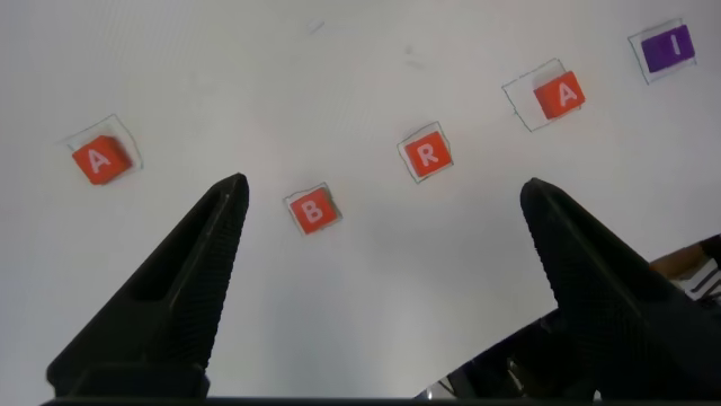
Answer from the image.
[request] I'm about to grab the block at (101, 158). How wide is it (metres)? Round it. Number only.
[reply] 0.03
